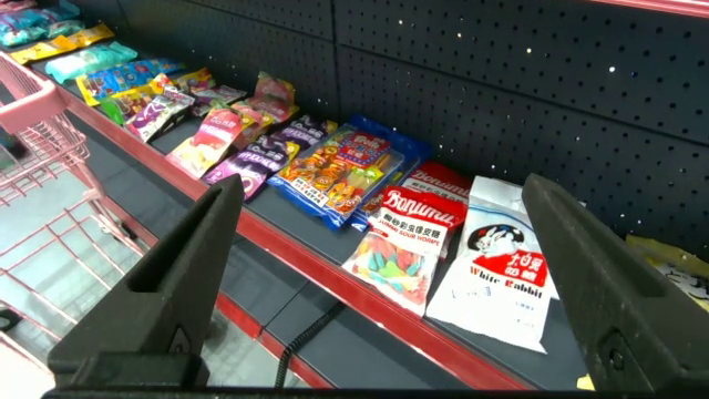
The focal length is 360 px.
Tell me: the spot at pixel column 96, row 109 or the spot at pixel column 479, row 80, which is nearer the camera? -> I'd say the spot at pixel column 479, row 80.
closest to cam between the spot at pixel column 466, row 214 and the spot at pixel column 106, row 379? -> That would be the spot at pixel column 106, row 379.
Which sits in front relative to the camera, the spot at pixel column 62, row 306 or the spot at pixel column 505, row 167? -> The spot at pixel column 505, row 167 is closer to the camera.
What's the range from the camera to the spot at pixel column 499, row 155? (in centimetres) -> 60.8 centimeters or so.
